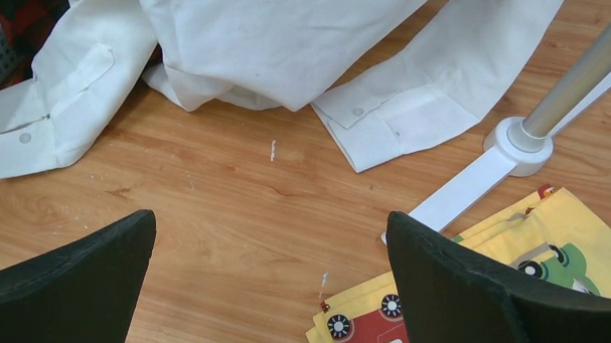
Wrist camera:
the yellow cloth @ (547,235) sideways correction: Right: 24.3 centimeters
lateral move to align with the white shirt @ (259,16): Left: 1.4 centimeters
